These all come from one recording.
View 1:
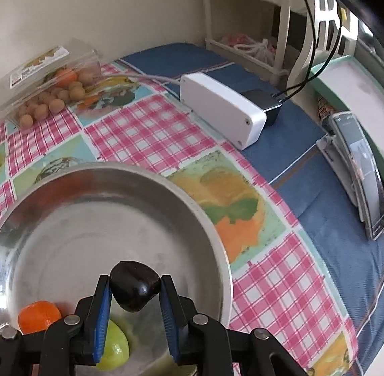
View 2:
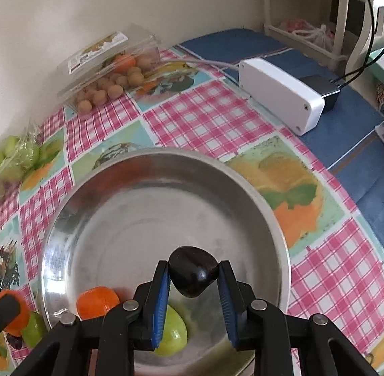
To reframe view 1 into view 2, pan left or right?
Left.
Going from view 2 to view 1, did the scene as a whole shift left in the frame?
Yes.
